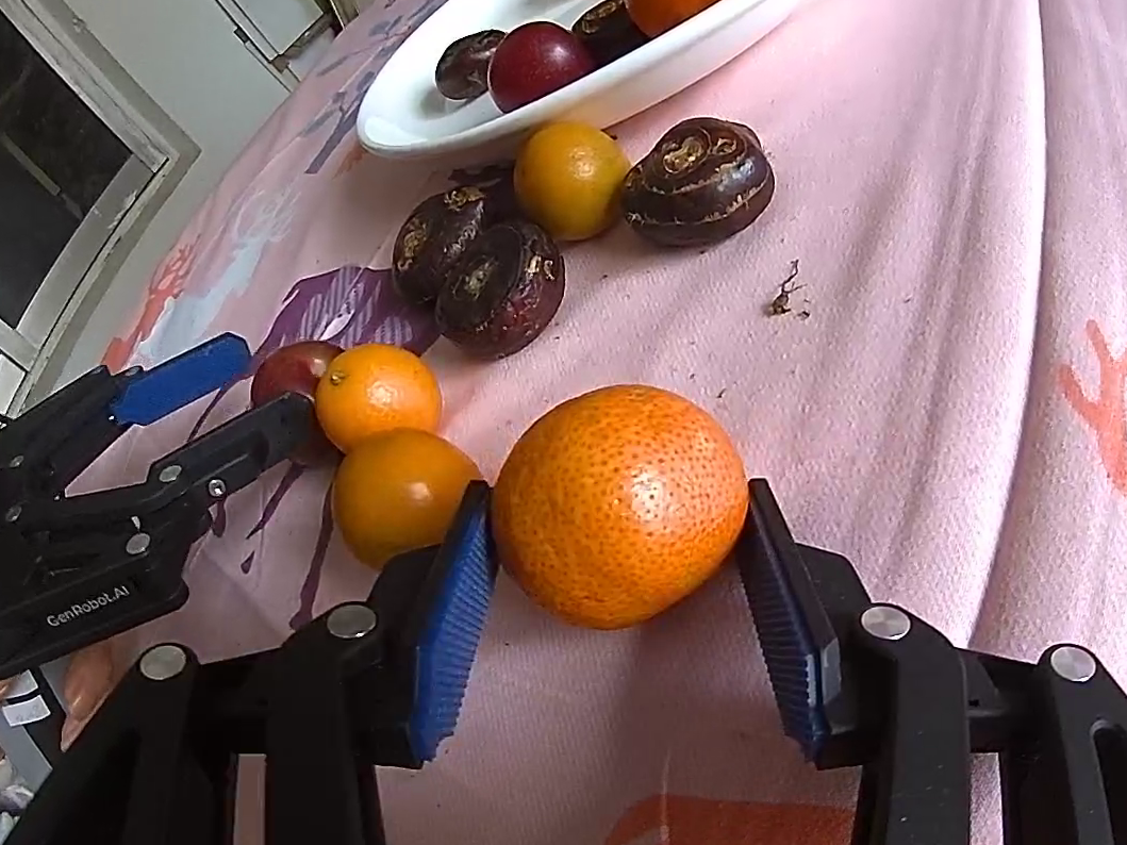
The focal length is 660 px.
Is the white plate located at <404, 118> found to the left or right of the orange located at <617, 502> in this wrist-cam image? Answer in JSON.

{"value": "left"}

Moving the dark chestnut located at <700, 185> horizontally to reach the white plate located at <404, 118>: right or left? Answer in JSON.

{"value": "left"}

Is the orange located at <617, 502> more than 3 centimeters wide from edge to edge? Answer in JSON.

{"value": true}

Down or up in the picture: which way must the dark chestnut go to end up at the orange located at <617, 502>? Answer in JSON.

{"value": "down"}

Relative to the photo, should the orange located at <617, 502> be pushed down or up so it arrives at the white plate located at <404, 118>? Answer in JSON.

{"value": "up"}

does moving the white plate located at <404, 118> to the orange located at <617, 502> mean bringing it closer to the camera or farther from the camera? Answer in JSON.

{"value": "closer"}

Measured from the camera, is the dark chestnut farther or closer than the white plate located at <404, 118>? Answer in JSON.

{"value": "closer"}

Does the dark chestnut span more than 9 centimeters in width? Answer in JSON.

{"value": false}

